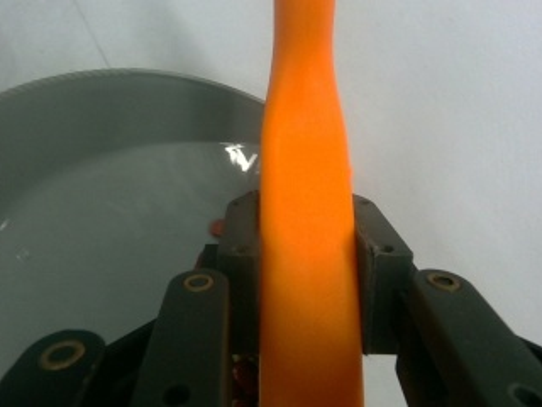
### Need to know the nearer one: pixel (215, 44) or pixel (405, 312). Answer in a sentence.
Pixel (405, 312) sits closer.

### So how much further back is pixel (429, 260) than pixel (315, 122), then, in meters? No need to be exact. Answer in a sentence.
It's 0.06 metres farther away.

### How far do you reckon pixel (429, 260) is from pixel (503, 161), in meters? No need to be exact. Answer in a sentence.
It's about 0.06 metres.

